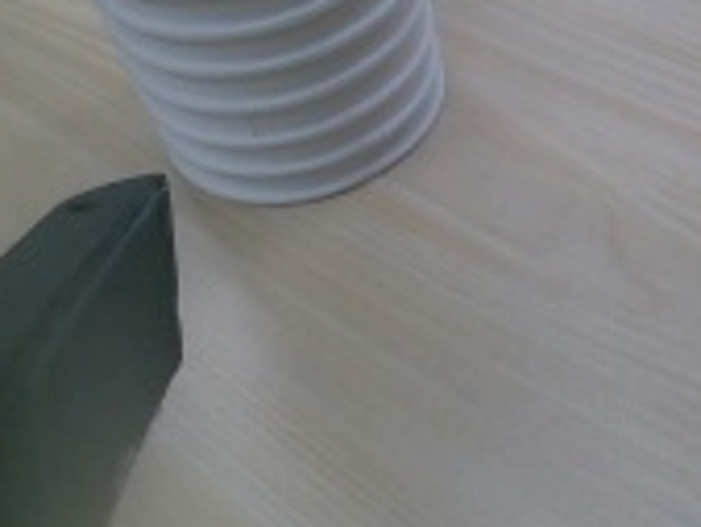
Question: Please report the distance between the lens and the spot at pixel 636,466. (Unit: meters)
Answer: 0.188 meters

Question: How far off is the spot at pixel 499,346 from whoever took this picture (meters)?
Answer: 0.211 meters

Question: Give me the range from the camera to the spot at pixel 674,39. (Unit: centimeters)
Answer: 26.1 centimeters

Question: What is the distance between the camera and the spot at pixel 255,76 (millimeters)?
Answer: 214 millimeters

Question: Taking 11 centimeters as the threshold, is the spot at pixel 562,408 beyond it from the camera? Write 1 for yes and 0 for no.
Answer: 1

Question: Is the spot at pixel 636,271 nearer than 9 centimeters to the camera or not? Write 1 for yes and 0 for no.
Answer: 0

